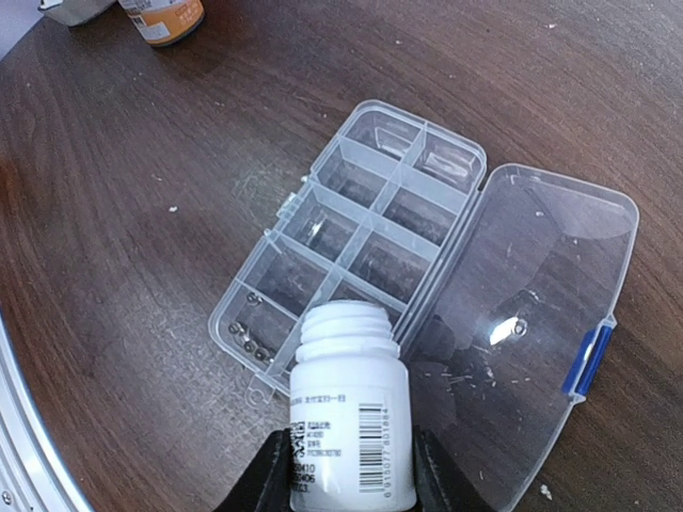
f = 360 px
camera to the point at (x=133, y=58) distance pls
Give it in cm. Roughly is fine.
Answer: 23
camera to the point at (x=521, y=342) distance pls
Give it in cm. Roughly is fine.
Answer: 14
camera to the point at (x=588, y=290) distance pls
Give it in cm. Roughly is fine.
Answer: 14
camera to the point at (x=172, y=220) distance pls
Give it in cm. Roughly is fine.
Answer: 17
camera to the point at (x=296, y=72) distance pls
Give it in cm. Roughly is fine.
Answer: 19
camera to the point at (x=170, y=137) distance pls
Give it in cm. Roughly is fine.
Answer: 19
